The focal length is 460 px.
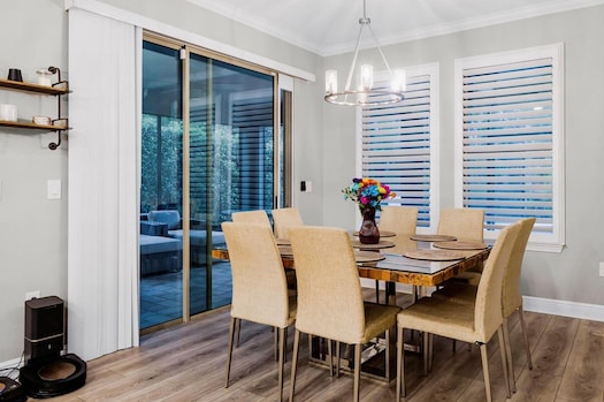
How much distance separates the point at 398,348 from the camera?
8.01 ft

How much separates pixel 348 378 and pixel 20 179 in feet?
7.74

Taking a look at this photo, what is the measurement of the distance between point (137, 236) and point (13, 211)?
0.82 meters

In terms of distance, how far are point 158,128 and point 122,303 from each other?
4.51 feet

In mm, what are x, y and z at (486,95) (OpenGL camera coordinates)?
(1795, 1032, -4348)

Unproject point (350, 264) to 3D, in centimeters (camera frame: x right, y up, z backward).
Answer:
(23, -30, -220)

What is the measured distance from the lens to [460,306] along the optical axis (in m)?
2.55

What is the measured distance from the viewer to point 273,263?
249 centimetres

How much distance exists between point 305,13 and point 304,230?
2.84 m

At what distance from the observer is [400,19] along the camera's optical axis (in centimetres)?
444

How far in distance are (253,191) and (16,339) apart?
2329 mm

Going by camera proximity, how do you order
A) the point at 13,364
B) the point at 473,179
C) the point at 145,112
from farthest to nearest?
1. the point at 473,179
2. the point at 145,112
3. the point at 13,364

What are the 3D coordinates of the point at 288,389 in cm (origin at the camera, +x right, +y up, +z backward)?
(-8, -109, -268)

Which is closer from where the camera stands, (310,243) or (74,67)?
(310,243)

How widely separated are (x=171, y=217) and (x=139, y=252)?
0.41 metres

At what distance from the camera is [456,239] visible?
3273 mm

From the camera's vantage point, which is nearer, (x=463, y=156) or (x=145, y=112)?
(x=145, y=112)

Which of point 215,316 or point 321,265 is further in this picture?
point 215,316

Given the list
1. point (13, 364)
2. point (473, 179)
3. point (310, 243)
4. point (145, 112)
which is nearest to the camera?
point (310, 243)

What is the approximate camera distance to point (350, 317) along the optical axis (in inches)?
89.6

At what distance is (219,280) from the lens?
14.1 ft

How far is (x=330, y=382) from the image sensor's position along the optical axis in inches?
108

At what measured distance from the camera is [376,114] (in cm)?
510
